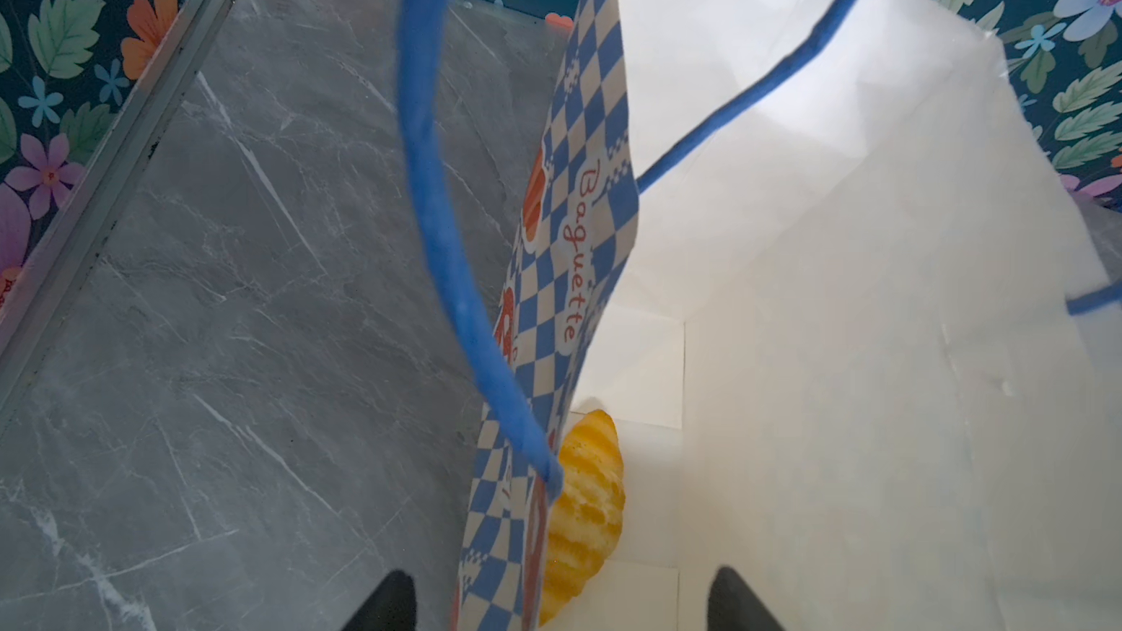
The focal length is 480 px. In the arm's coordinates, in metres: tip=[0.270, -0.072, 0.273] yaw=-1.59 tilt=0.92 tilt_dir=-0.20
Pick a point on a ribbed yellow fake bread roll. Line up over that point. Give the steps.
Ribbed yellow fake bread roll: pixel (586, 512)
Where the gripper would land: (551, 595)
Error right in the picture: about 0.062 m
Error up in the picture: about 0.030 m
Picture right, in the arm's axes = (cos(yaw), sin(yaw)) = (cos(-1.59), sin(-1.59)) = (-0.019, -1.000)
Picture up, in the arm's axes = (-sin(yaw), cos(yaw)) = (1.000, -0.019)
Move = error right * picture right + error up * picture up = 0.062 * (-0.019, -1.000) + 0.030 * (1.000, -0.019) = (0.029, -0.063) m
Goal = tip + move = (0.270, -0.072) + (0.029, -0.063) = (0.299, -0.135) m
Distance to move = sqrt(0.029^2 + (-0.063)^2) = 0.069 m
Lined up to begin with (within 0.02 m)? 0.069 >= 0.02, so no
